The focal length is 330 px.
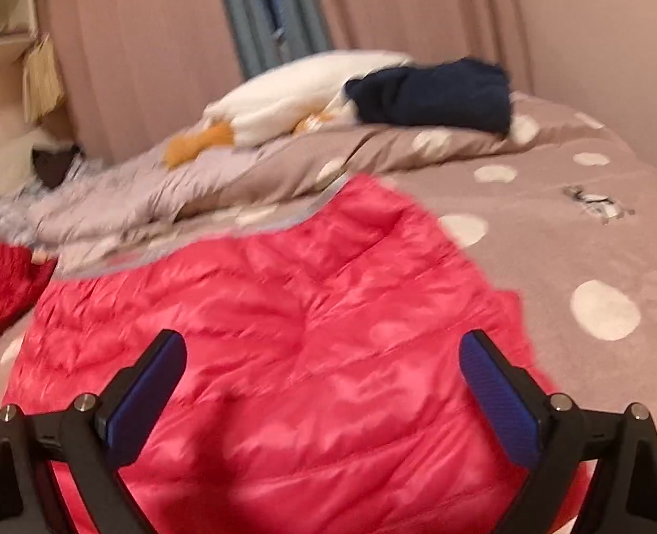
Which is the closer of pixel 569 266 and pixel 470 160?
pixel 569 266

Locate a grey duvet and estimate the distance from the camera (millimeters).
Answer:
(155, 200), 596 millimeters

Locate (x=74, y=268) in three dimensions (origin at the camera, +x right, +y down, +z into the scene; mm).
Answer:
(-552, 17, 554)

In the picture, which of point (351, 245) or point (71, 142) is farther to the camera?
point (71, 142)

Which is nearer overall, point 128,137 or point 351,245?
point 351,245

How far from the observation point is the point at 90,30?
3.106ft

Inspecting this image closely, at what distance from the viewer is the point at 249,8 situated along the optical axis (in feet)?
3.206

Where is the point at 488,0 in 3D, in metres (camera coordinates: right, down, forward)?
(0.694, -1.112, 0.913)

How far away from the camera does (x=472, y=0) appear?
92.3 cm

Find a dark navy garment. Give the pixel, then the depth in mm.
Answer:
(437, 100), 500 mm

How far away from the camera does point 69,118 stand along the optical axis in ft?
3.923

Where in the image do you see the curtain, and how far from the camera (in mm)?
(139,25), 990 mm

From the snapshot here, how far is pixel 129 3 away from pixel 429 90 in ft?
4.849

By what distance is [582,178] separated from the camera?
1.176 feet

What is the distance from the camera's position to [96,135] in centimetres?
125.9

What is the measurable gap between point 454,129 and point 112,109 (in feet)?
5.089

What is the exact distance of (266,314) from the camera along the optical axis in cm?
16.0

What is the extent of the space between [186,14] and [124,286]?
4.700ft

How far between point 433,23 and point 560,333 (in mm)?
1329

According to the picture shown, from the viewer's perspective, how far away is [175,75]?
3.788ft
